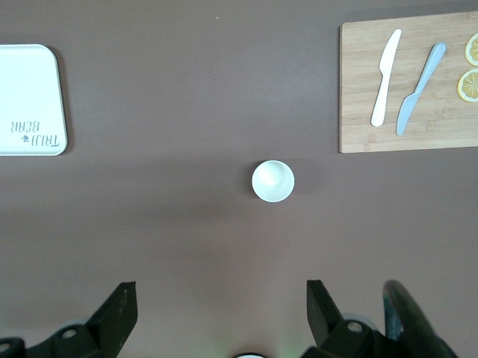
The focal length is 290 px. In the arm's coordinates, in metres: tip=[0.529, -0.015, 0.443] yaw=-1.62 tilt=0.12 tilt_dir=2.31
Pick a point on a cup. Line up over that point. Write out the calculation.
Cup: pixel (272, 178)
Where the gripper would land: (251, 165)
Error right in the picture ~ 0.044 m
Error up in the picture ~ -0.023 m
Picture right, in the arm's axes = (cos(yaw), sin(yaw)) = (cos(-1.62), sin(-1.62)) = (-0.049, -0.999)
Picture up, in the arm's axes = (-sin(yaw), cos(yaw)) = (0.999, -0.049)
Move = error right * picture right + error up * picture up = 0.044 * (-0.049, -0.999) + (-0.023) * (0.999, -0.049) = (-0.025, -0.043) m
Goal = tip + move = (0.529, -0.015) + (-0.025, -0.043) = (0.504, -0.058) m
Distance to move = sqrt((-0.025)**2 + (-0.043)**2) = 0.050 m
Already lined up (within 0.02 m)? 0.050 >= 0.02, so no
